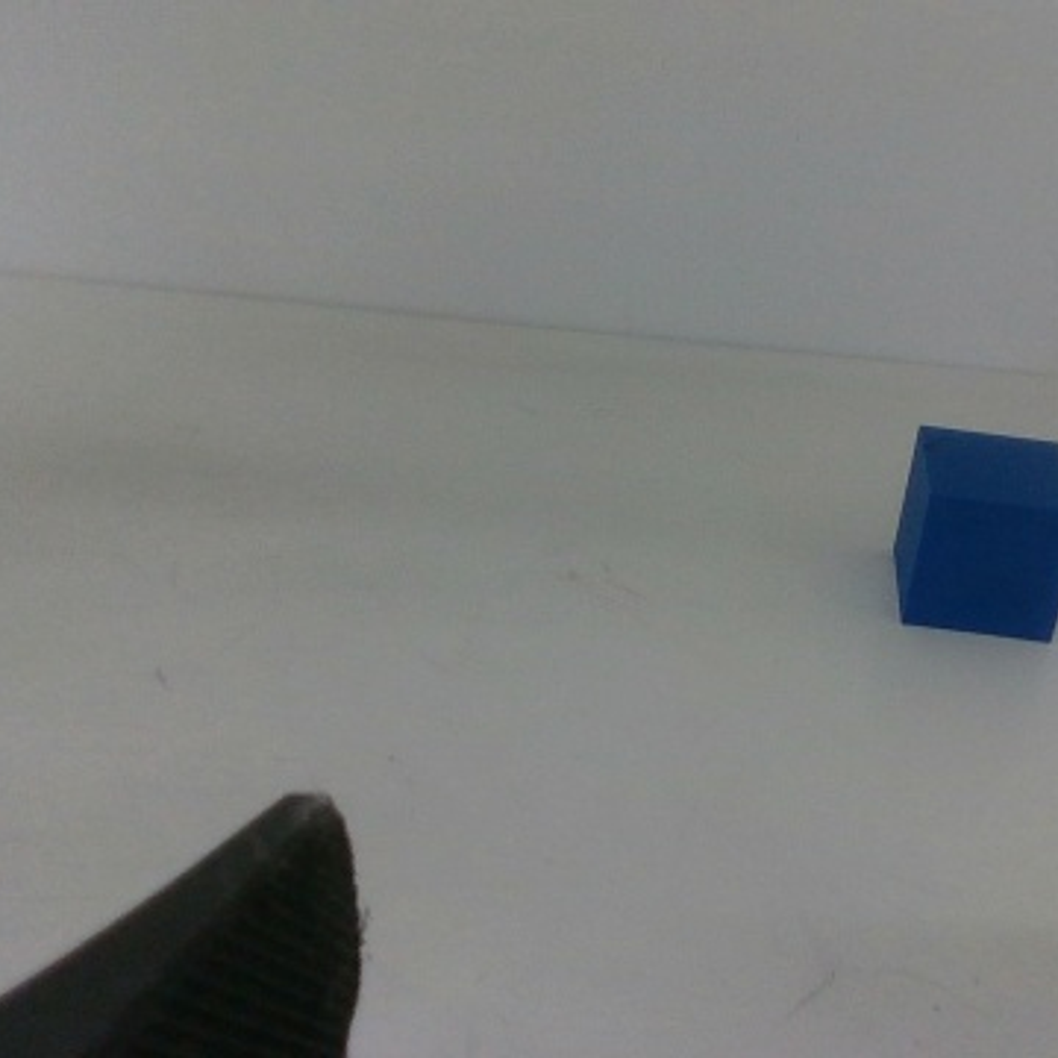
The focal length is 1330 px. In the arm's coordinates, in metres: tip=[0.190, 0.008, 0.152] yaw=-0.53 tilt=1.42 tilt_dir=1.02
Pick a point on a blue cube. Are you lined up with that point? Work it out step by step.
Blue cube: at (983, 530)
Spot straight below the gripper: below the picture
Gap right in the picture ~ 0.100 m
Gap up in the picture ~ 0.289 m
Picture right, in the arm's axes = (cos(yaw), sin(yaw)) = (cos(-0.53), sin(-0.53)) = (0.863, -0.506)
Picture up, in the arm's axes = (-sin(yaw), cos(yaw)) = (0.506, 0.863)
Move = gap right * picture right + gap up * picture up = 0.100 * (0.863, -0.506) + 0.289 * (0.506, 0.863) = (0.233, 0.199) m
Goal = tip + move = (0.190, 0.008) + (0.233, 0.199) = (0.423, 0.207) m
Length of the move = sqrt(0.233**2 + 0.199**2) = 0.306 m
Lined up (within 0.02 m)? 0.306 >= 0.02, so no
